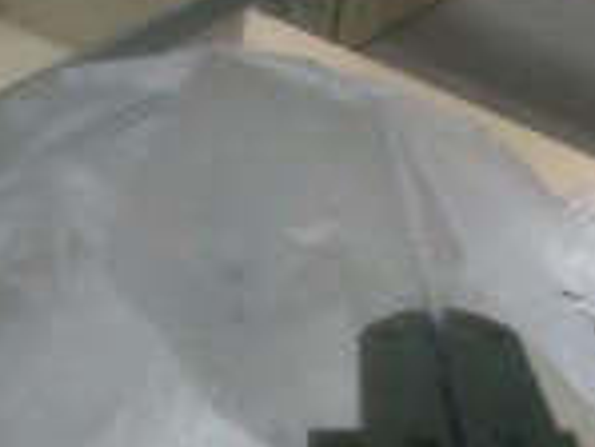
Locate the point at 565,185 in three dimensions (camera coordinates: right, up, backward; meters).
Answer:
(0.146, 0.020, -0.469)

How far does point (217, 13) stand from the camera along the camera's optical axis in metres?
0.37

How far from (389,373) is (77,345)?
0.23m

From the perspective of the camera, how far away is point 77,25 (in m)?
0.47

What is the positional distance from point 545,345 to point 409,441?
0.22m

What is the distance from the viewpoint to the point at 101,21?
464 mm

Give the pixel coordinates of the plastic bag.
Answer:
[113,301]

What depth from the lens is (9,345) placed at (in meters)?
0.30

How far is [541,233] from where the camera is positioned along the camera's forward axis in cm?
32.1

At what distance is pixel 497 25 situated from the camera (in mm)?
2265

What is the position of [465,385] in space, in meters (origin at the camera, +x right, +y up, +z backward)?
(0.018, -0.017, -0.089)

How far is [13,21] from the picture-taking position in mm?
492

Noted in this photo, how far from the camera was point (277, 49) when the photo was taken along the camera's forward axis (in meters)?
0.52

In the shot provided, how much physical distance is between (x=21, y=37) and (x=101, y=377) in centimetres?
24.7
